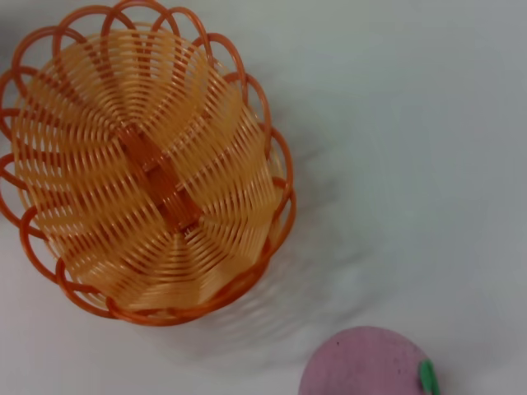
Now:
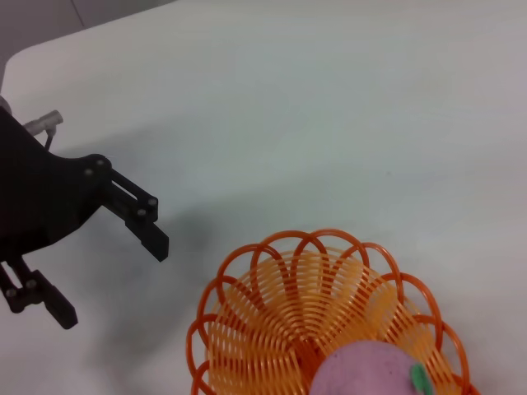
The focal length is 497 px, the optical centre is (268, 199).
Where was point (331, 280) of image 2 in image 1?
[147, 60]
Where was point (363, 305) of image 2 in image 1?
[182, 81]
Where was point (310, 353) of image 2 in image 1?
[134, 138]
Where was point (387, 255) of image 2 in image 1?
[193, 17]
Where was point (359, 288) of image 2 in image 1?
[175, 63]
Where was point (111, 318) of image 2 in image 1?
out of view
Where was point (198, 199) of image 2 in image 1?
[4, 3]
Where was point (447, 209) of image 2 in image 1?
out of view
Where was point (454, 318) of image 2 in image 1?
[278, 85]
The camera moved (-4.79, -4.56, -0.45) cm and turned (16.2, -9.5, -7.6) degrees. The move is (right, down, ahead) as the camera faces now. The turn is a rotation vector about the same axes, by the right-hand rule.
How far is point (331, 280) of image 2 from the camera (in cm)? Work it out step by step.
Same point in image 1: (147, 60)
Lens distortion: small
Without the rotation = (147, 60) rotated by (-16.2, 9.5, 7.6) degrees = (244, 197)
Parallax in x = 244 - 331 = -87 px
Pixels from centre = 244 - 268 = -24 px
Depth = (focal length * move right - pixels from centre * move ahead) / parallax = (497 * (-4.79) - (-24) * (-0.45)) / (-87) = (-2380.63 - 10.8) / (-87) = -2391.43 / (-87) = 27.5 cm
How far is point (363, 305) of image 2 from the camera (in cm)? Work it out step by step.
Same point in image 1: (182, 81)
Lens distortion: small
Without the rotation = (182, 81) rotated by (-16.2, 9.5, 7.6) degrees = (273, 220)
Parallax in x = 273 - 363 = -90 px
Pixels from centre = 273 - 268 = 5 px
Depth = (focal length * move right - pixels from centre * move ahead) / parallax = (497 * (-4.79) - 5 * (-0.45)) / (-90) = (-2380.63 - (-2.25)) / (-90) = -2378.38 / (-90) = 26.4 cm
